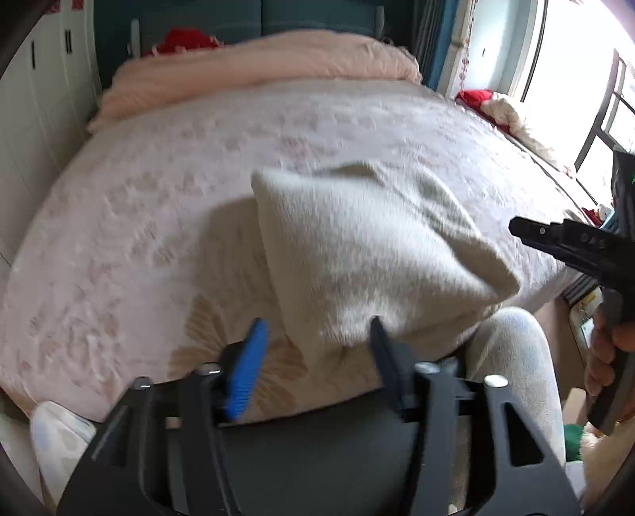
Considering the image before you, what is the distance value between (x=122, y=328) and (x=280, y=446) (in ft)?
0.663

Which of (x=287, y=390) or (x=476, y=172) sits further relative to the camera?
(x=476, y=172)

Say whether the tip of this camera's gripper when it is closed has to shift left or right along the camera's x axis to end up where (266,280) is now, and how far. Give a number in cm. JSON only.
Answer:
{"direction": "left", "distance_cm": 5.2}

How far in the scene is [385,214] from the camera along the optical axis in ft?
0.790

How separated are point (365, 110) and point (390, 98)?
1.022 feet

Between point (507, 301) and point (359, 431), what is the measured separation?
0.867ft

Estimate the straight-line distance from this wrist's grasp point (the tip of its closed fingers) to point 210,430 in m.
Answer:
0.088

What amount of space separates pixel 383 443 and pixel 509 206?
0.526 metres

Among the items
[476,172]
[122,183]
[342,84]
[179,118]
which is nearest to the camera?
[122,183]

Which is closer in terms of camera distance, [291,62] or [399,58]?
[291,62]

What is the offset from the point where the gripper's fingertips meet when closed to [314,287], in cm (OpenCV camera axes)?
(-0.1, -1.3, 5.7)

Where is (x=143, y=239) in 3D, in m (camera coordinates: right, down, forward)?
(-0.232, -0.027, 0.267)

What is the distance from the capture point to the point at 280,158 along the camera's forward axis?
40.0 cm

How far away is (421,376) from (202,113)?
0.795 metres

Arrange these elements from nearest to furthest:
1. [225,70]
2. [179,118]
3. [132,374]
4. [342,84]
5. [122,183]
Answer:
1. [132,374]
2. [122,183]
3. [179,118]
4. [225,70]
5. [342,84]

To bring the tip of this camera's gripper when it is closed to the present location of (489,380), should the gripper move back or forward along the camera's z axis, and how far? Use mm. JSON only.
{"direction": "back", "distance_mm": 70}

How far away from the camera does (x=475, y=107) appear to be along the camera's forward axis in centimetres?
137.0

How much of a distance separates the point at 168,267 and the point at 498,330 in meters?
0.391

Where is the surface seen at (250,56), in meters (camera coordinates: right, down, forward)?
(-0.285, -0.876, 0.755)

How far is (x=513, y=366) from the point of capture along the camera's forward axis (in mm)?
176

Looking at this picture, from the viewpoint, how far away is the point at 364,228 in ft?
0.721

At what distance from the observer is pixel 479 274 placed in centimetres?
21.8

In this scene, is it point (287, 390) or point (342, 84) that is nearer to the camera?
point (287, 390)

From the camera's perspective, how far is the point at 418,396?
0.207 feet

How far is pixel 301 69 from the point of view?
0.886m

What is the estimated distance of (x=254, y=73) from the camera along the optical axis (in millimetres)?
799

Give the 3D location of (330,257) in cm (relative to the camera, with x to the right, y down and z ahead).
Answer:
(1.1, -0.2, 19.9)
